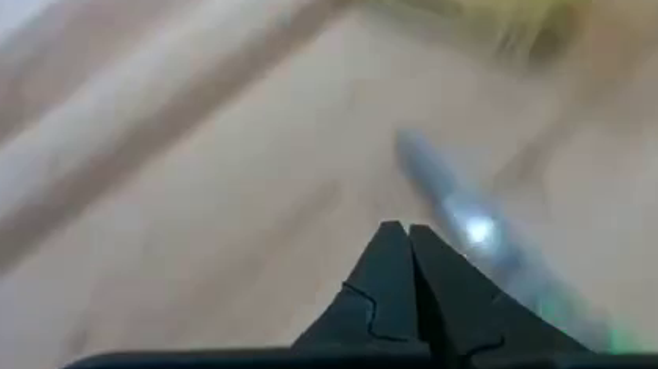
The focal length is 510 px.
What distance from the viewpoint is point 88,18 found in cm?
21.4

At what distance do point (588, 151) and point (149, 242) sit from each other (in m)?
0.16

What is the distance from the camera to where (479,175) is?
183mm

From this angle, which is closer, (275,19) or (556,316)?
(556,316)

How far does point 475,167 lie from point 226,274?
96 mm

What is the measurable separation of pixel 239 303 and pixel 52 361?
64 millimetres

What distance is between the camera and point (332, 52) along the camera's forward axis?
0.20 metres

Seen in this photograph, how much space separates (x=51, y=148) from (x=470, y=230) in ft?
0.52

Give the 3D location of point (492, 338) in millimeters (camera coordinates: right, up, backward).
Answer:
(20, -19, -61)

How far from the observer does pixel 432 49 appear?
198 mm

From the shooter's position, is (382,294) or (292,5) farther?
(292,5)

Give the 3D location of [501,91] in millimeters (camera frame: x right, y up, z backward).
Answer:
(67, 36, -190)

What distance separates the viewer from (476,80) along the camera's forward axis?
0.632ft

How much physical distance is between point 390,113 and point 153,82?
9.4cm

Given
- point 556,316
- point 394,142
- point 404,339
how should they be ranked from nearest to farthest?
point 404,339 < point 556,316 < point 394,142

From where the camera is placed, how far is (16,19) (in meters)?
0.22

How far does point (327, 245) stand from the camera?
18.0 centimetres

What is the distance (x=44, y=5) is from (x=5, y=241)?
9.9cm

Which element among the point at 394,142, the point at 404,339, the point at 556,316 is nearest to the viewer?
the point at 404,339

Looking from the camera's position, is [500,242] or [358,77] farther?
[358,77]

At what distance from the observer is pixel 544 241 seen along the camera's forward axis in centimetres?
17.4

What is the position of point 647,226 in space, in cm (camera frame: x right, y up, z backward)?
(11.4, -1.5, -17.2)

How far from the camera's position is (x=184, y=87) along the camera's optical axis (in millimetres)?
202
